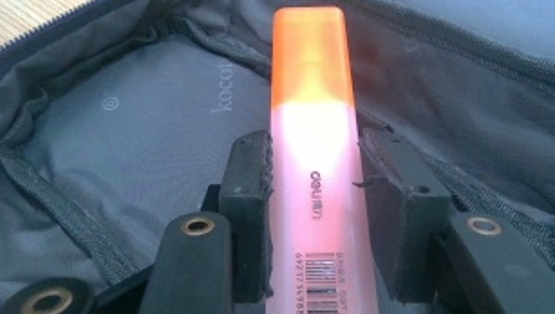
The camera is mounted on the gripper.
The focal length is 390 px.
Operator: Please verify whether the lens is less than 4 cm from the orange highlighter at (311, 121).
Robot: no
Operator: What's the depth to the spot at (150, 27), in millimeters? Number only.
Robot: 176
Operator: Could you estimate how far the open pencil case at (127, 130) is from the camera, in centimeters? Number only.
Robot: 15.1
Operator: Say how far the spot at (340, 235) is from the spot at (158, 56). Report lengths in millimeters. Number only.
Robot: 127
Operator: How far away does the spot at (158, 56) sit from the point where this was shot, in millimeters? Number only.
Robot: 173
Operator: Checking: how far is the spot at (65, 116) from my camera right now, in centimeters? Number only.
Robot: 15.3
